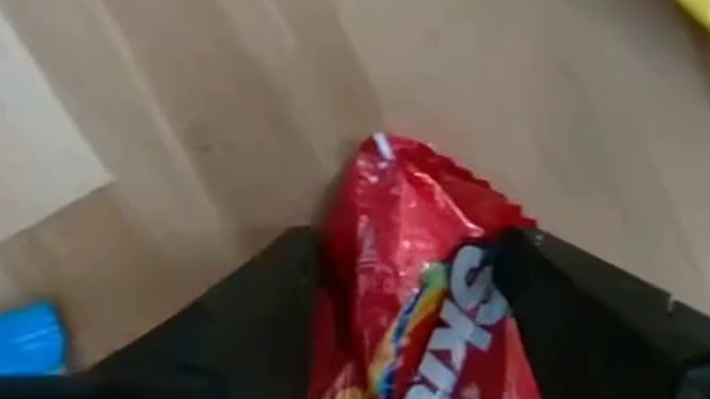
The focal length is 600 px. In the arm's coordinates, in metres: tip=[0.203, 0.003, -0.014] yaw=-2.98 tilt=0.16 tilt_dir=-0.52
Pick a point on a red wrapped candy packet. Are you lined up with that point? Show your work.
Red wrapped candy packet: at (420, 342)
Spot straight below the gripper: (425, 249)
Gap right in the image ≈ 0.000 m
Gap up in the image ≈ -0.008 m
Image right, in the arm's axes = (cos(yaw), sin(yaw)) = (cos(-2.98), sin(-2.98)) = (-0.987, -0.161)
Image up, in the arm's axes = (-sin(yaw), cos(yaw)) = (0.161, -0.987)
Move = gap right × image right + gap up × image up = 0.000 × (-0.987, -0.161) + (-0.008) × (0.161, -0.987) = (-0.001, 0.008) m
Goal = tip + move = (0.203, 0.003) + (-0.001, 0.008) = (0.202, 0.011) m
Distance to move = √((-0.001)² + 0.008²) = 0.008 m
Lined up (within 0.02 m)? 0.008 < 0.02, so yes
